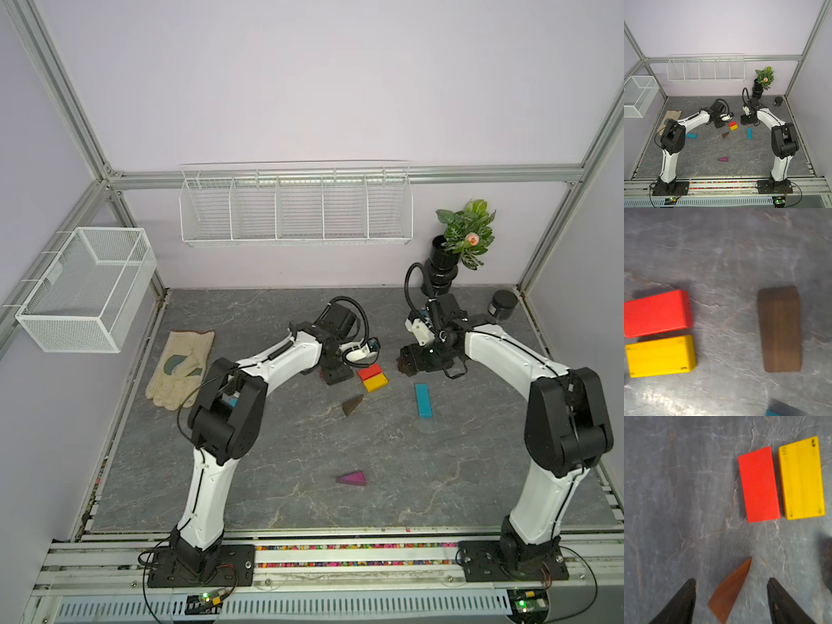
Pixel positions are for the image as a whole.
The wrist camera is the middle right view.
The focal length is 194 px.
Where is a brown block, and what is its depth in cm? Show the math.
Position in the image: (780, 329)
Edge pixels: (759, 331), (800, 328)
Apparent span = sqrt((800 - 759)^2 + (331 - 328)^2) = 41 px
Actual span ≈ 2.9 cm
Distance = focal length * actual span / apparent span = 194 * 2.9 / 41 = 13.7 cm
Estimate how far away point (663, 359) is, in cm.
16.3
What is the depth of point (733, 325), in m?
0.164
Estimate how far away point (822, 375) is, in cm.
15.3
